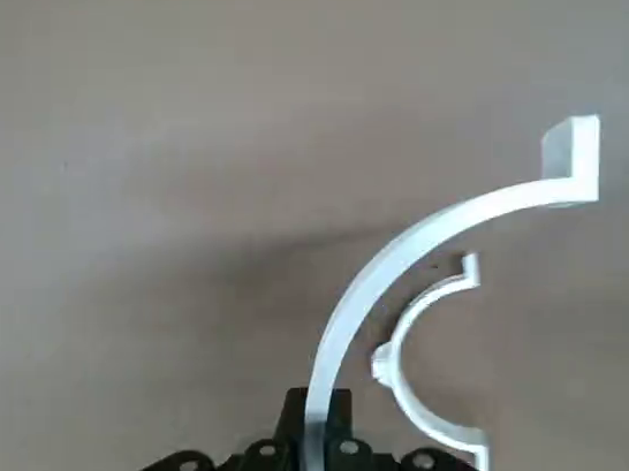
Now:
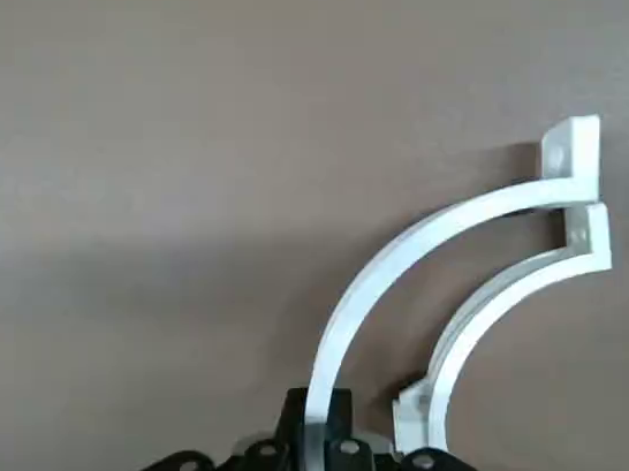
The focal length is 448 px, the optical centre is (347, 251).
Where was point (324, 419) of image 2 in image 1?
moved
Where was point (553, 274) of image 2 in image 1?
[456, 288]
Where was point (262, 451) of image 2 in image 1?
on the gripper
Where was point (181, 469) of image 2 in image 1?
on the gripper
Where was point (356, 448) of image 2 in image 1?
on the gripper
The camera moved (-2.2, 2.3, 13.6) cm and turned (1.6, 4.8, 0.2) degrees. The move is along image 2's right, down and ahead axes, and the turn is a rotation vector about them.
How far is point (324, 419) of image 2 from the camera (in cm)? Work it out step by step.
Match in image 1: it moved, so can't triangulate
Estimated depth: about 13.1 cm
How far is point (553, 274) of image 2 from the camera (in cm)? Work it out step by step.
Match in image 1: (456, 288)
Lens distortion: small
With the camera's turn undone = (456, 288) rotated by (-1.6, -4.8, -0.2) degrees = (417, 300)
Disparity in x = 417 - 553 = -136 px
Pixels from centre = 417 - 347 = 70 px
Depth = (focal length * move right - pixels from centre * move ahead) / disparity = (448 * (-2.2) - 70 * 13.6) / (-136) = (-985.6 - 952) / (-136) = -1937.6 / (-136) = 14.2 cm
